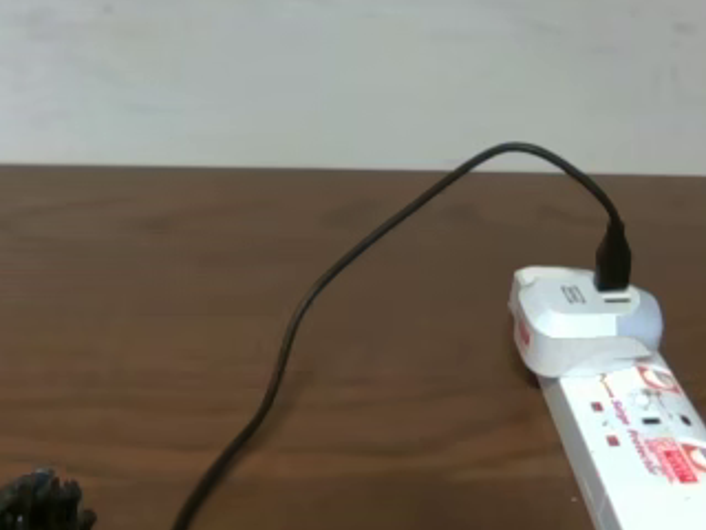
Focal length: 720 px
- the spot at (x=47, y=363) vs the spot at (x=31, y=449) nearer camera: The spot at (x=31, y=449).
- the spot at (x=546, y=325) vs the spot at (x=362, y=356) nearer camera: The spot at (x=546, y=325).
- the spot at (x=484, y=14) vs the spot at (x=206, y=376) nearer camera: The spot at (x=206, y=376).
- the spot at (x=338, y=210) distance from viewpoint: 55.3 centimetres.
- direct distance the spot at (x=47, y=363)–the spot at (x=338, y=210): 24.1 centimetres.
- the spot at (x=546, y=325) to the spot at (x=31, y=449) straight line: 24.3 centimetres.
